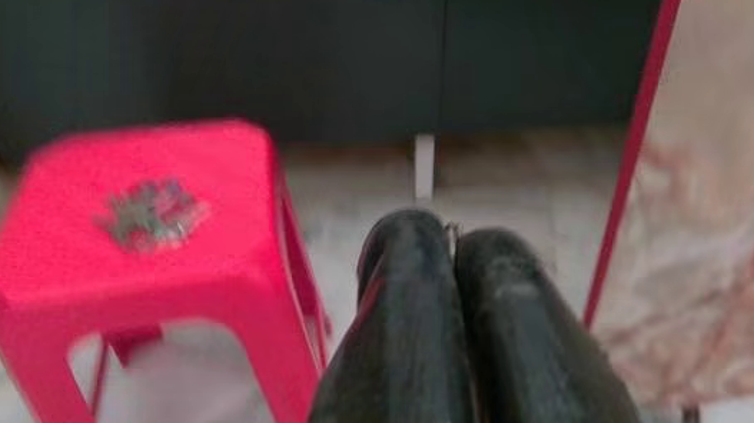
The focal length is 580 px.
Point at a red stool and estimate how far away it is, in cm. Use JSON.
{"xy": [59, 282], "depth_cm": 51.7}
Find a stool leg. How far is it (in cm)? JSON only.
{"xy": [46, 382], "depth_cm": 57.2}
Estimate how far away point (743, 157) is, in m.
0.43
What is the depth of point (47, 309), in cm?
51.4
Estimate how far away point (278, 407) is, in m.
0.68
